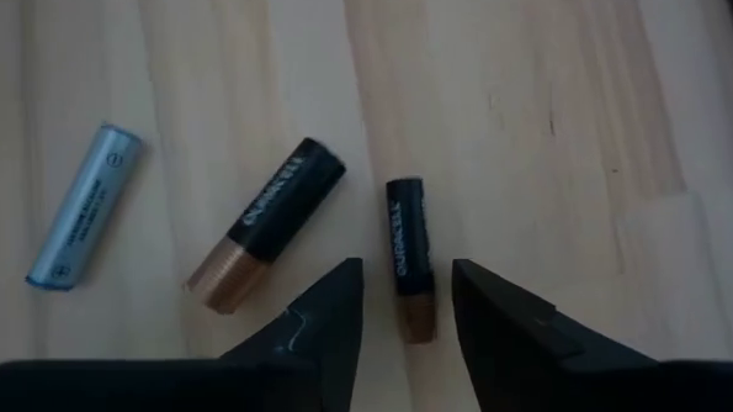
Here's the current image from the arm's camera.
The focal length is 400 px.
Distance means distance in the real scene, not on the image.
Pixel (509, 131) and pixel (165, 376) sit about 10.6 cm from each other.
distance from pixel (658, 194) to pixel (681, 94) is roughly 3.2 cm
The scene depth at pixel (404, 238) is 10.1 cm.
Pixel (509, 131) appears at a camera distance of 11.5 cm.
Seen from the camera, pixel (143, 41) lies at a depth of 11.0 cm.
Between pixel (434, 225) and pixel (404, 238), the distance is 1.4 cm.
